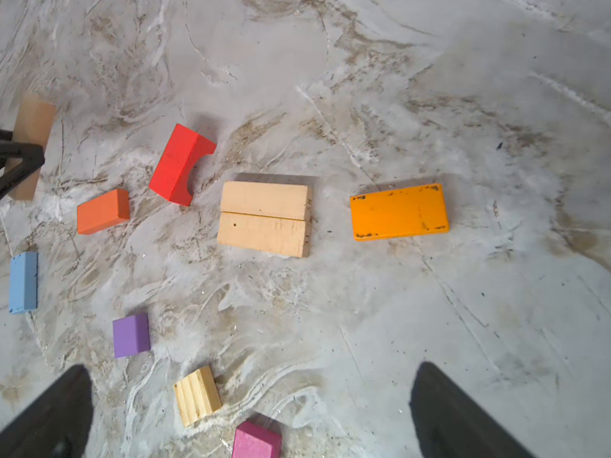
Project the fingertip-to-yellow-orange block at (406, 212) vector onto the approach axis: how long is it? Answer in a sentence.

Ignoring sideways offset, the yellow-orange block at (406, 212) is ahead of the fingertips along the approach axis by 13.3cm.

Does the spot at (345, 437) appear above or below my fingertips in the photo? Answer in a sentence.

The spot at (345, 437) appears below the fingertips in the photo.

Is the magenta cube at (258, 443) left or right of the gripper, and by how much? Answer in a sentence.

Taken left-right from the claw, the magenta cube at (258, 443) is located 0.6cm to the right.

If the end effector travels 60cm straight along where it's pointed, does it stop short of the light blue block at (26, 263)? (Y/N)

N

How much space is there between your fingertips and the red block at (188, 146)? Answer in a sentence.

The straight-line distance between the gripper tips and the red block at (188, 146) is 23.2cm.

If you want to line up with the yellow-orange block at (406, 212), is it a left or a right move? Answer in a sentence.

To reach the yellow-orange block at (406, 212), the hand has to go right.

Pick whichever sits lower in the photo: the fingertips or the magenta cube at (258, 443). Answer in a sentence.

The magenta cube at (258, 443) is lower in the photo.

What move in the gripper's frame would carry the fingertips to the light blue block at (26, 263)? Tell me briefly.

Move 25.3cm to the left, 17.3cm down and 26.2cm forward.

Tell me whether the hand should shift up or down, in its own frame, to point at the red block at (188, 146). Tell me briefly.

It's down.

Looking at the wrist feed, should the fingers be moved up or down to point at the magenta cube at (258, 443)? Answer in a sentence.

From the wrist cam's viewpoint, getting the tool on the magenta cube at (258, 443) means going down.

